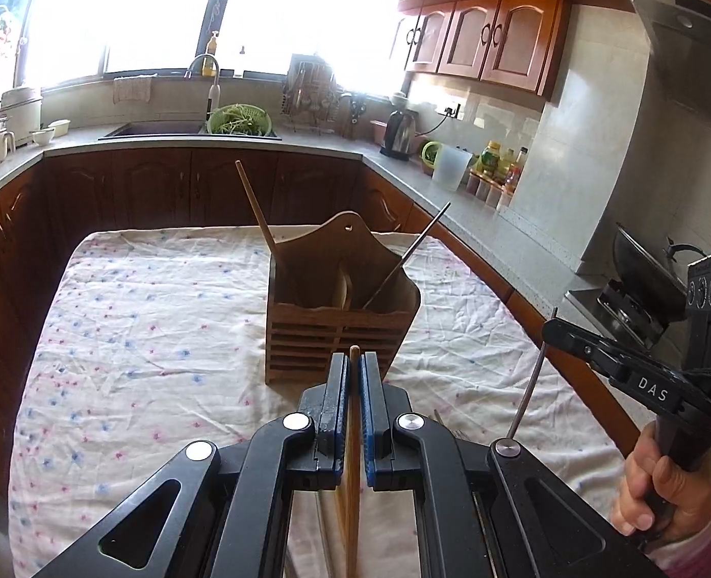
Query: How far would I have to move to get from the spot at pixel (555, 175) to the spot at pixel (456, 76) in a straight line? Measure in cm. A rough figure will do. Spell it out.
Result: sixty-eight centimetres
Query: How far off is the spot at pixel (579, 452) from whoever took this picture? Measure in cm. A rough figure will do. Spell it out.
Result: thirty-two centimetres
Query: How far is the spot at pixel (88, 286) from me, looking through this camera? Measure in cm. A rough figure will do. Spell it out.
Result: thirty-six centimetres
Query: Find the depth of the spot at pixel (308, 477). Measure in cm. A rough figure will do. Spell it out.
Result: six centimetres
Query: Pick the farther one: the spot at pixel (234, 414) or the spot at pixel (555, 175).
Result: the spot at pixel (555, 175)
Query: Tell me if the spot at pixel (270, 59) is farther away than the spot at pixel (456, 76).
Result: yes
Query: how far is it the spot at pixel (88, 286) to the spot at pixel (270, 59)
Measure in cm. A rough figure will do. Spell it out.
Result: one hundred seventy-one centimetres
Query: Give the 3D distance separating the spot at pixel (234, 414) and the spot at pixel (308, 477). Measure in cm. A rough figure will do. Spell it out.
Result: twenty-seven centimetres
